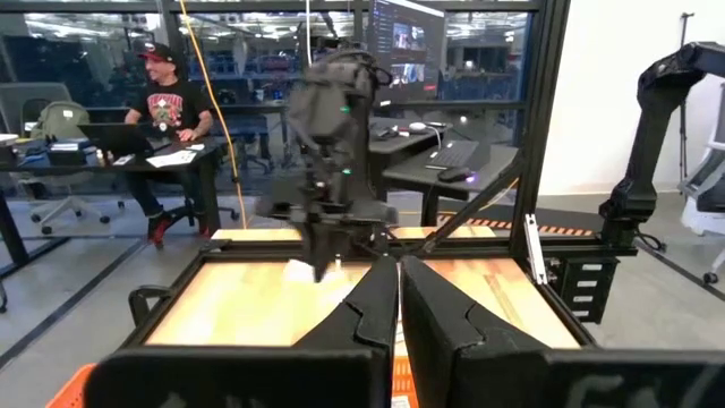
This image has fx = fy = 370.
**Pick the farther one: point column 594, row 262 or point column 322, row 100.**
point column 594, row 262

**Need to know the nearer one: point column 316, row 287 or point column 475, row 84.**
point column 316, row 287

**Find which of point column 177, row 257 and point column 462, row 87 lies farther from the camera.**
point column 462, row 87

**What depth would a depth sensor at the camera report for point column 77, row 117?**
approx. 2.79 meters

